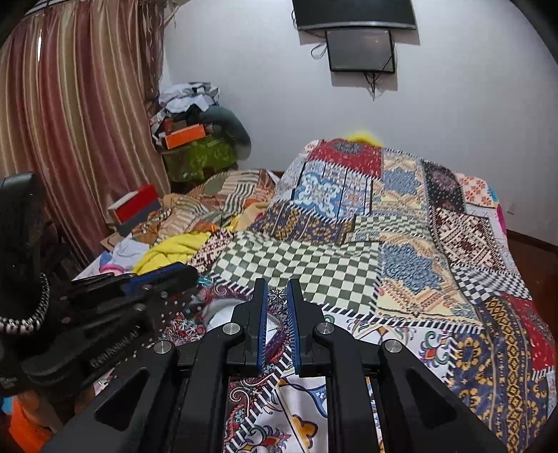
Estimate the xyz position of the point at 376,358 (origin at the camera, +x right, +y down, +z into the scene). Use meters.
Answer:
(0.034, 0.045, 0.061)

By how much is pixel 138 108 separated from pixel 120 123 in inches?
7.70

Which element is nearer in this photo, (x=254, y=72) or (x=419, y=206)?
(x=419, y=206)

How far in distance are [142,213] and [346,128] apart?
133.4 centimetres

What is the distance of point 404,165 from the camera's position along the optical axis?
0.621m

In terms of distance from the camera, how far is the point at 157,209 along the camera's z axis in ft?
3.556

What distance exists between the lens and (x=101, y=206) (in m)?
1.249

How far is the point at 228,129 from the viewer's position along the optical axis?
4.926 feet

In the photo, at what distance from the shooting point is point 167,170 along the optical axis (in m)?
1.603

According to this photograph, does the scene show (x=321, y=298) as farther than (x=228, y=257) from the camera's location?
No

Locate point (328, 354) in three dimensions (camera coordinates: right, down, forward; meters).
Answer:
(0.018, 0.045, 0.067)

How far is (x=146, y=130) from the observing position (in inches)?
56.31

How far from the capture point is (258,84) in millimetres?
1354

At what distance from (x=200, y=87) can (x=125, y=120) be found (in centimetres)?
65.7

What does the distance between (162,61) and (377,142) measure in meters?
2.033

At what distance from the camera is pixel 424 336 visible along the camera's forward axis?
7.48 inches

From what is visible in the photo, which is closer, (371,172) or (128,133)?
(371,172)

